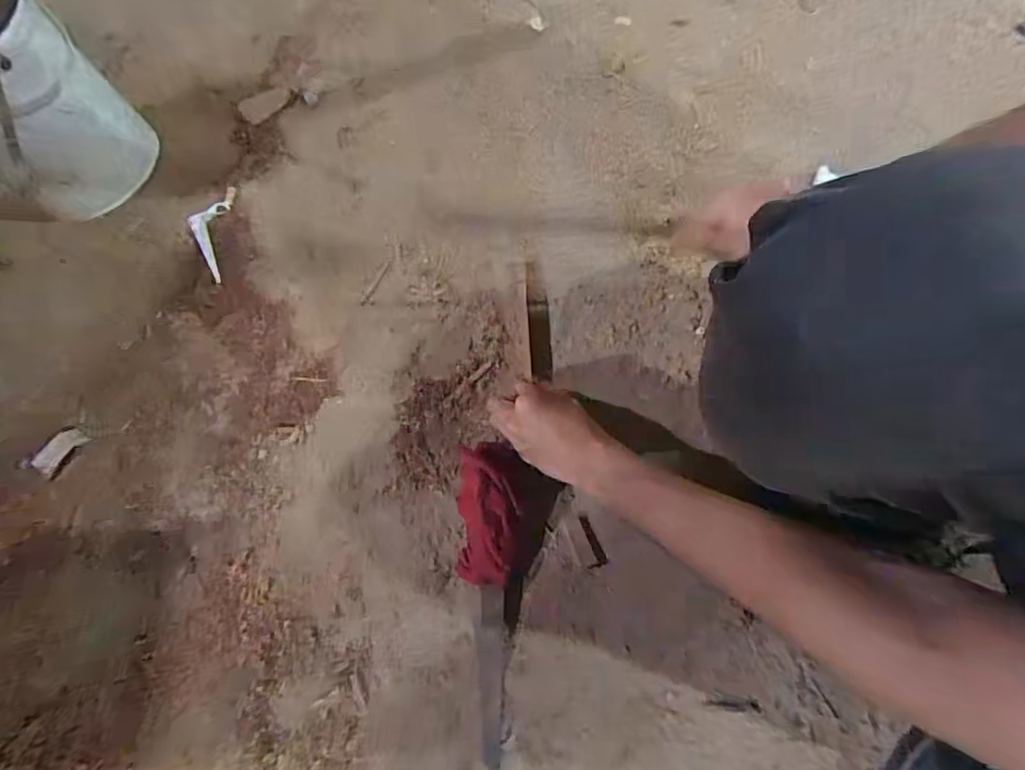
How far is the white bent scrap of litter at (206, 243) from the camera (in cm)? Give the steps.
Opposite edges: (231, 185), (213, 283)
Physical size ≈ 11.9 cm
Size in pixels = √((231 − 213)² + (283 − 185)²) = 100 px
Focal length ≈ 550 px
Depth = focal length × physical size ÷ size in pixels = 550 × 11.9 ÷ 100 = 65.5 cm
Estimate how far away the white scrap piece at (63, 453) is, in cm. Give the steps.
Opposite edges: (81, 429), (38, 473)
Physical size ≈ 6.4 cm
Size in pixels = √((81 − 38)² + (473 − 429)²) = 62 px
Depth = focal length × physical size ÷ size in pixels = 550 × 6.4 ÷ 62 = 56.8 cm
